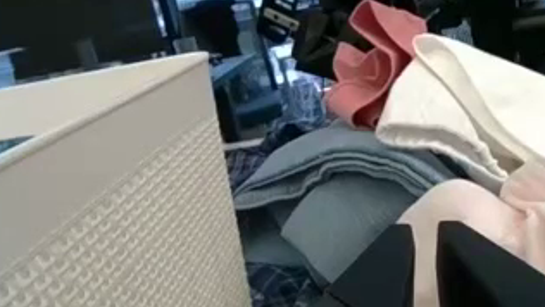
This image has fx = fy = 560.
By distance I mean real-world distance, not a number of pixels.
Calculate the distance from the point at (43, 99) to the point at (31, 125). ~0.016 metres.
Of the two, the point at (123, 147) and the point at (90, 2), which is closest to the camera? The point at (123, 147).
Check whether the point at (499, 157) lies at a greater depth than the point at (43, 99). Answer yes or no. No.
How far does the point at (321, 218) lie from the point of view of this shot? ~0.315 metres.
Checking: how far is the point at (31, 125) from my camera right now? ~0.319 metres.
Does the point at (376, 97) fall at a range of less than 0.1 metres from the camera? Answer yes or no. No.
